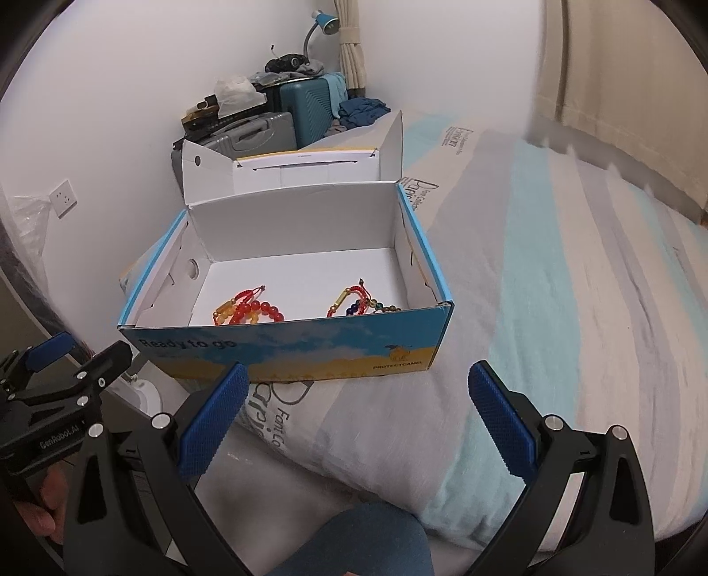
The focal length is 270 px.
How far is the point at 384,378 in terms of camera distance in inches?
11.83

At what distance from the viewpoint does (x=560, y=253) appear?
45.4 centimetres

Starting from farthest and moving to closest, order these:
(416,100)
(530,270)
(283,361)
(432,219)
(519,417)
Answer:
(416,100) → (432,219) → (530,270) → (283,361) → (519,417)

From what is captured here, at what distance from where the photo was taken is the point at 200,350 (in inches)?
9.37

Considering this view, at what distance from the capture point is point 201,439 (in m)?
0.064

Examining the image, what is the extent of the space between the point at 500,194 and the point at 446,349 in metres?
0.513

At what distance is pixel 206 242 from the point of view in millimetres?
411

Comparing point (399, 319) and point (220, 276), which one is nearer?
point (399, 319)

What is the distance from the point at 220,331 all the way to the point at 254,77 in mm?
1189

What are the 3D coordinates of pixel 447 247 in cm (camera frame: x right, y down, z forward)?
(15.0, -7.4, 46.0)

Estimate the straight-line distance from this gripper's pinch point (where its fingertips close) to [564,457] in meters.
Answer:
0.098

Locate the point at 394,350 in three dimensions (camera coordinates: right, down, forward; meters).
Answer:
(0.032, 0.060, 0.263)

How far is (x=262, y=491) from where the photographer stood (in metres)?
0.633

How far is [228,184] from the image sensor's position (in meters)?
0.540

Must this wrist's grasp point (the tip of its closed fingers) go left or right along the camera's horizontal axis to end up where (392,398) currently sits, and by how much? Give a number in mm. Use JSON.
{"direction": "right", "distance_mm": 33}

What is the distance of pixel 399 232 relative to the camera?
391mm

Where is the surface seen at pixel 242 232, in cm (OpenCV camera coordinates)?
(-19.6, -9.3, 40.9)

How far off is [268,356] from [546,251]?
1.730ft

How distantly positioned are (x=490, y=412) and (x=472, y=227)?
19.27 inches

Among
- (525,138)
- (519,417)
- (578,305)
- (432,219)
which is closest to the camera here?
(519,417)

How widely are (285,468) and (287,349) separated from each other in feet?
2.277

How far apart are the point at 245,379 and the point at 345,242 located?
36.0 cm

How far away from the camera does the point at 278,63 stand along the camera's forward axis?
2.717 feet

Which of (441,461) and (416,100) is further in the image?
(416,100)

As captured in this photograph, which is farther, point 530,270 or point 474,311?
point 530,270

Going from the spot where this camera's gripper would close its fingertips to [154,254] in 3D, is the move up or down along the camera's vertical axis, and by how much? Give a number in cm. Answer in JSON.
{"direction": "up", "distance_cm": 8.1}

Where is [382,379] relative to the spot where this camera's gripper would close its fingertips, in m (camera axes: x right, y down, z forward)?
(0.023, 0.066, 0.170)
